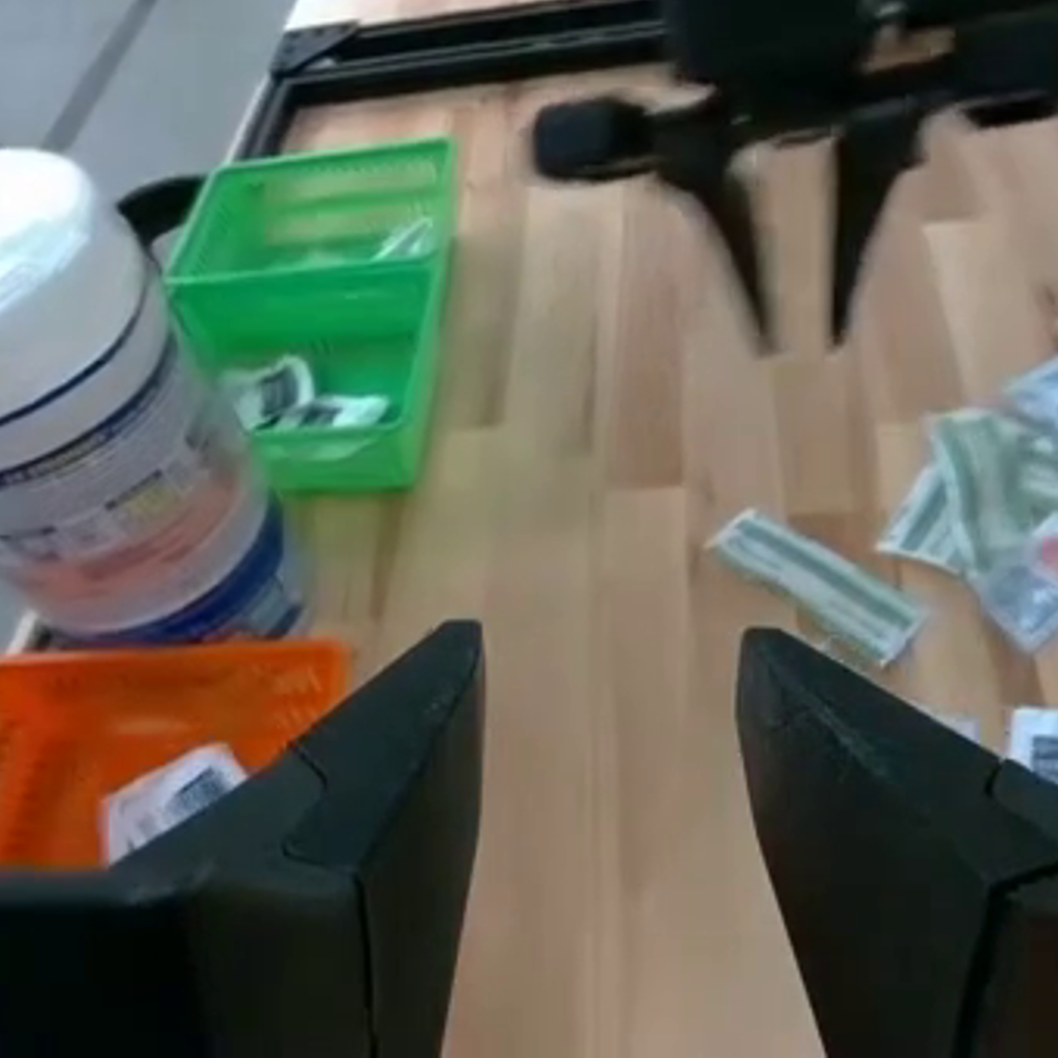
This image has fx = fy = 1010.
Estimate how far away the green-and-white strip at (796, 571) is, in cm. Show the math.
True size ≈ 9.1 cm
Edge pixels: (726, 529), (910, 640)
Size in the image = √((910 - 726)² + (640 - 529)²) = 215 px
Distance = focal length · true size / size in the image = 1010 · 9.1 / 215 = 42.7 cm
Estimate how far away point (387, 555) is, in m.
0.485
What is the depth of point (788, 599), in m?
0.430
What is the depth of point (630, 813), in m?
0.383
